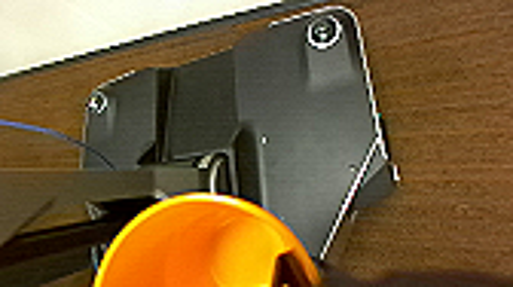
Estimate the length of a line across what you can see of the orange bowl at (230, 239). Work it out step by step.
Real size ≈ 9.2 cm
Edge pixels: (114, 239), (297, 239)
Size in pixels = 297 − 114 = 183 px
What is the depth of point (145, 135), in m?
0.588
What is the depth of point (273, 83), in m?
0.484
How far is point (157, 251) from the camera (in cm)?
15.3
